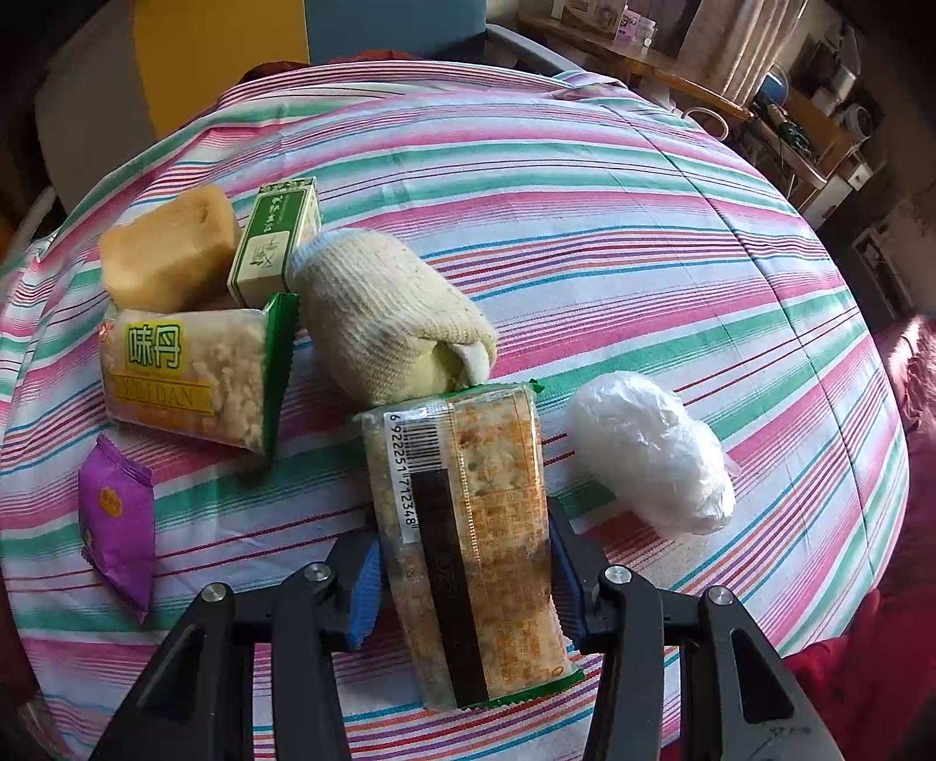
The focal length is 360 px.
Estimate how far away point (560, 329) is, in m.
0.15
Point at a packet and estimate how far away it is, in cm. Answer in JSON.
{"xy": [456, 463], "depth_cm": 9.5}
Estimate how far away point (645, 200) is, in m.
0.20
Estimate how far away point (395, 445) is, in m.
0.10
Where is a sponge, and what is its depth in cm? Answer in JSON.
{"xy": [174, 257], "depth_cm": 10.9}
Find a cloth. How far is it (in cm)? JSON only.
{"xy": [391, 328], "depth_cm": 9.8}
